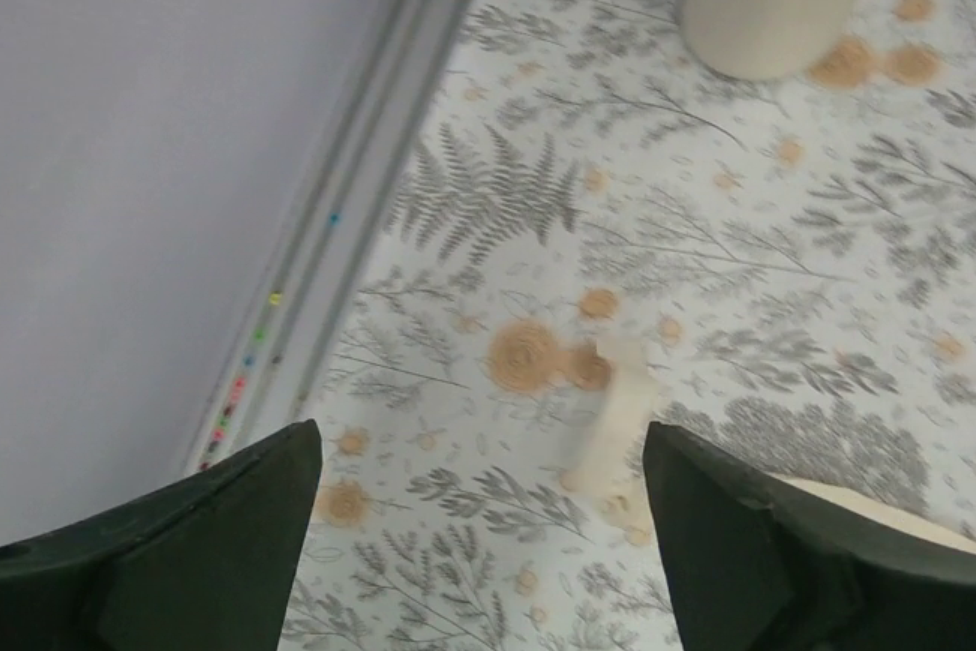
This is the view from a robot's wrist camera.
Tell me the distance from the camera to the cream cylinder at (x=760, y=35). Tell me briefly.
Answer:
35.8 cm, roughly.
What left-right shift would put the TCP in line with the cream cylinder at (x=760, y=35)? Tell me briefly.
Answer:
About 15.5 cm to the right.
